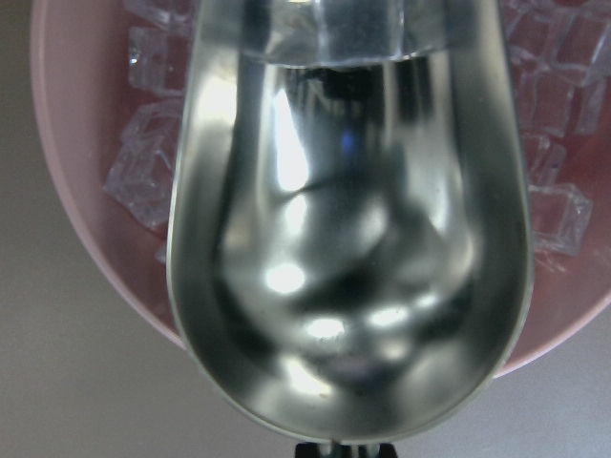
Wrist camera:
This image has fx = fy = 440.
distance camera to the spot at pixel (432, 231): 5 in
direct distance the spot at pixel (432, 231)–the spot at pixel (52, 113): 5 in
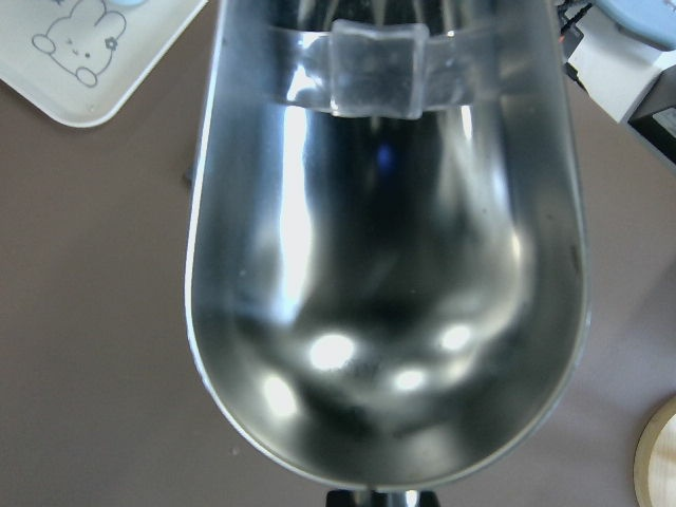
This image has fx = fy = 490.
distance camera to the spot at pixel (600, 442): 17 in
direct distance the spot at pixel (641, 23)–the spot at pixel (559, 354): 17 in
